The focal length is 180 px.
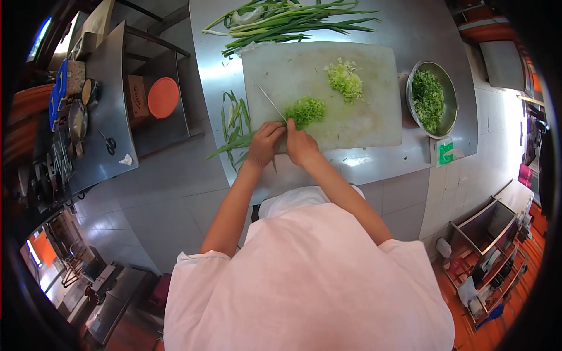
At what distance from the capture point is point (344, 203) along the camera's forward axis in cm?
34.7

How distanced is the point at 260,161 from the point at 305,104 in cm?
19.9

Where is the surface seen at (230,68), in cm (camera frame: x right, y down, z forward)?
(-14.5, -31.7, 45.4)

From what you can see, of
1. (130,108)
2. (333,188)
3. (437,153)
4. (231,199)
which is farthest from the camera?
(130,108)

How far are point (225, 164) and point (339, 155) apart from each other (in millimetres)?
357

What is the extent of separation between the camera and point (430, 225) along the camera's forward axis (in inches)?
65.72

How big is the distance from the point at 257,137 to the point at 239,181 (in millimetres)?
119

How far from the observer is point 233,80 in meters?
0.466

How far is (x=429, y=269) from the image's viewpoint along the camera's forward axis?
0.689 feet

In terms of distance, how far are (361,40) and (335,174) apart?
44.2 centimetres

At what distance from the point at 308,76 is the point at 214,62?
29.0 centimetres

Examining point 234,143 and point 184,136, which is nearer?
point 234,143

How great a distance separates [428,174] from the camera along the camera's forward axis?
56.82 inches

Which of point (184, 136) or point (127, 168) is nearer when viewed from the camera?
point (127, 168)

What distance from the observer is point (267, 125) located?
0.443 metres

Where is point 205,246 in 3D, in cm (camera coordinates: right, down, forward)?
(-16.2, 15.7, 34.9)

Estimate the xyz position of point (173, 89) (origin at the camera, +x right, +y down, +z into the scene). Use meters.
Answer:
(-0.741, -0.599, 1.001)

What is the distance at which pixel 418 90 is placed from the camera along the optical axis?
40.3 cm

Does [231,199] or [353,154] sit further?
[353,154]

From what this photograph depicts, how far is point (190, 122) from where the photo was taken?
3.731 feet

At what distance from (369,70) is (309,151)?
32.9 centimetres

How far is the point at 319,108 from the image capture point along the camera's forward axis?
0.463 meters

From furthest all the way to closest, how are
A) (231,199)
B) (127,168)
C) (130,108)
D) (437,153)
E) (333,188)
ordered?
1. (130,108)
2. (127,168)
3. (437,153)
4. (231,199)
5. (333,188)
